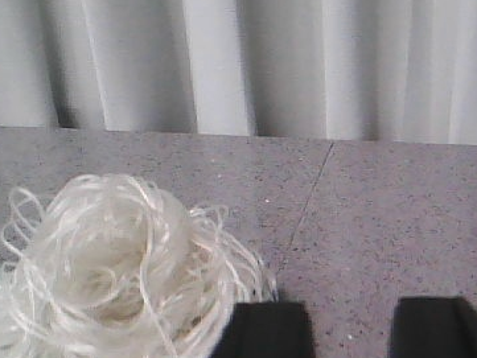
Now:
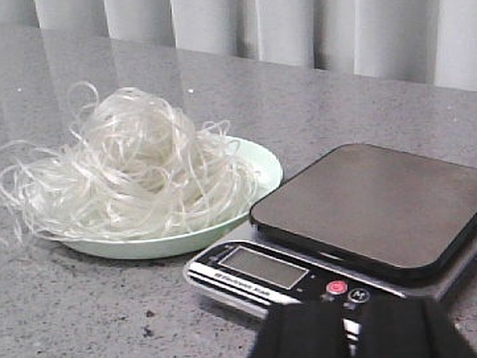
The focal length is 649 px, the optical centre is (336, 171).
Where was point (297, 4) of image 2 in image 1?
[25, 57]
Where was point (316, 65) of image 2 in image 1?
[62, 119]
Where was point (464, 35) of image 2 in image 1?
[217, 77]
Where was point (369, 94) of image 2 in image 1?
[123, 153]
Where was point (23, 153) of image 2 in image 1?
out of view
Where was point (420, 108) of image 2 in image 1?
[181, 164]
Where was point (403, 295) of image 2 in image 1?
out of view
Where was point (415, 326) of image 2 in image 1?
on the gripper
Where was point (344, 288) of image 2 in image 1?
out of view
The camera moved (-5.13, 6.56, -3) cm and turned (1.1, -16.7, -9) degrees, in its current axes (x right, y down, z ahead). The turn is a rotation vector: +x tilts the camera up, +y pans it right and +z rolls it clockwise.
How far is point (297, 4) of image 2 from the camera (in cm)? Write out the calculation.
Same point in image 1: (25, 57)
Lens distortion: small
Corrected for the turn = (25, 57) rotated by (-1.1, 16.7, 9) degrees = (252, 50)
Parallax in y = 50 - 4 = 46 px
Pixels from centre = 50 - 171 = -121 px
Depth = (focal length * move down - pixels from centre * move ahead) / parallax = (649 * 6.56 - (-121) * (-3)) / 46 = (4257.44 - 363) / 46 = 3894.44 / 46 = 84.7 cm
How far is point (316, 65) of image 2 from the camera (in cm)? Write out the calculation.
Same point in image 1: (62, 119)
Lens distortion: small
Corrected for the turn = (62, 119) rotated by (-1.1, 16.7, 9) degrees = (275, 110)
Parallax in y = 110 - 65 = 45 px
Pixels from centre = 110 - 171 = -61 px
Depth = (focal length * move down - pixels from centre * move ahead) / parallax = (649 * 6.56 - (-61) * (-3)) / 45 = (4257.44 - 183) / 45 = 4074.44 / 45 = 90.5 cm
